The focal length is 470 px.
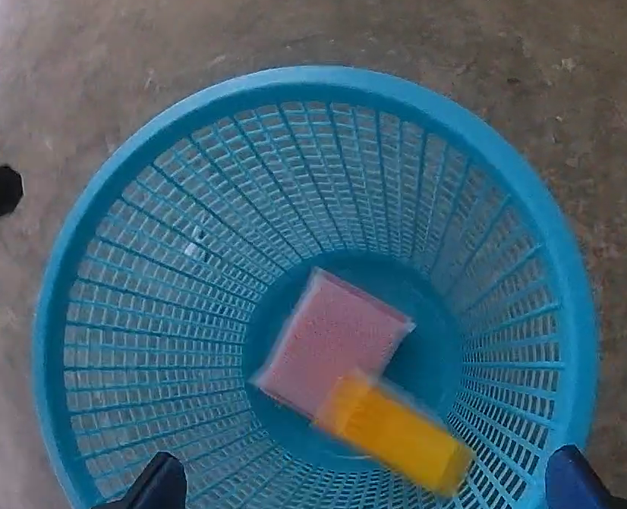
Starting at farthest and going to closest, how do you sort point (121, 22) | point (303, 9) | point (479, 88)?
1. point (121, 22)
2. point (303, 9)
3. point (479, 88)

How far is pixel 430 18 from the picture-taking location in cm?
39.8

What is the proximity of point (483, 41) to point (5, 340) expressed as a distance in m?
0.60

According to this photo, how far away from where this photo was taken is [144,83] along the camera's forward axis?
1.520 feet

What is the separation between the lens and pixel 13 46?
1.849ft

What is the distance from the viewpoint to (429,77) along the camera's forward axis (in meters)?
0.39

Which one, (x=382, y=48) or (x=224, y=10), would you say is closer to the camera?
(x=382, y=48)

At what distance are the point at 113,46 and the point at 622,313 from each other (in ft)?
1.96

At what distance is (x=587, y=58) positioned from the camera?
35.6 centimetres

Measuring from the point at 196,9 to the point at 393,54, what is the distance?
0.774ft

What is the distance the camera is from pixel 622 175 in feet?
1.09

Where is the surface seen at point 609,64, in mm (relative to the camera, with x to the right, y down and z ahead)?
(267, -192, 350)

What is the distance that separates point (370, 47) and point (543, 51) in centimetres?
15.9

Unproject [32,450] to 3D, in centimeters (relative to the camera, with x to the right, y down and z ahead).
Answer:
(-32.7, 20.5, 42.6)

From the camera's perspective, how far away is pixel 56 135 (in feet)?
1.60

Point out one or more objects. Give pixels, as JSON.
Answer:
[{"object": "pink packet", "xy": [334, 337]}, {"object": "orange-yellow box", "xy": [394, 436]}, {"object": "blue mesh basket", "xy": [231, 193]}]

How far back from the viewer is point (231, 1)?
456 mm

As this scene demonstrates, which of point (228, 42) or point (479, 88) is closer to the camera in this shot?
point (479, 88)
